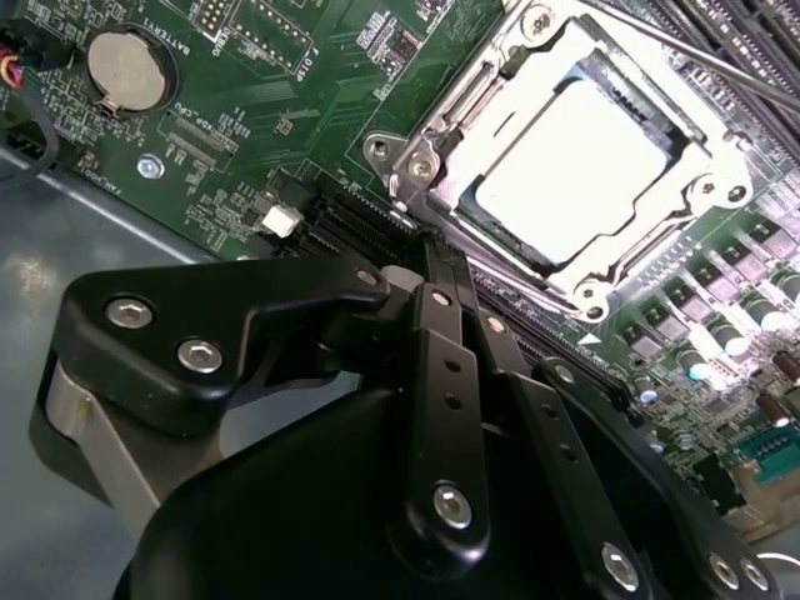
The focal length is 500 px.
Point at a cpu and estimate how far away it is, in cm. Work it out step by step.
Position in the image: (569, 164)
Edges: (520, 239), (629, 117)
Apparent span = sqrt((629 - 520)^2 + (239 - 117)^2) = 164 px
True span: about 4.4 cm
Depth = focal length * true span / apparent span = 500 * 4.4 / 164 = 13.4 cm
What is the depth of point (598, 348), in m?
0.185
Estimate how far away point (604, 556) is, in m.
0.067
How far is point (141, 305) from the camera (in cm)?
7.8
